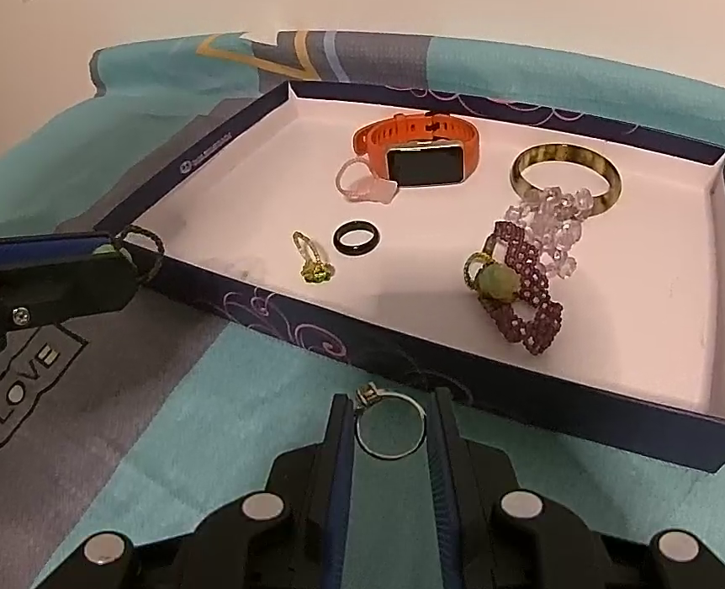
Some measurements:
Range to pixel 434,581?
13.8 centimeters
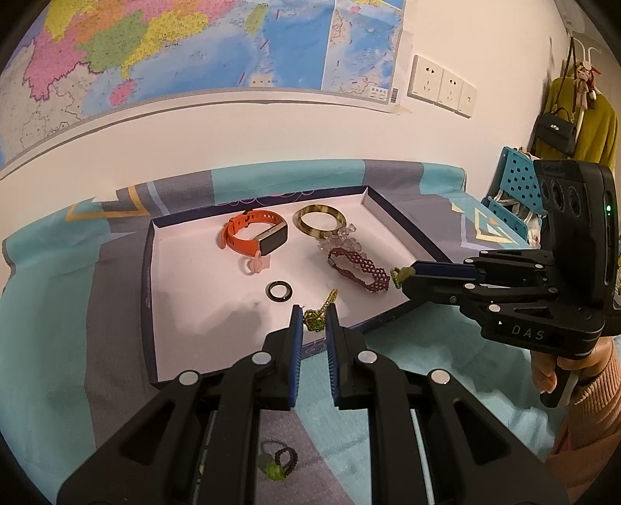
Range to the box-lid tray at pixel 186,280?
20.7 centimeters
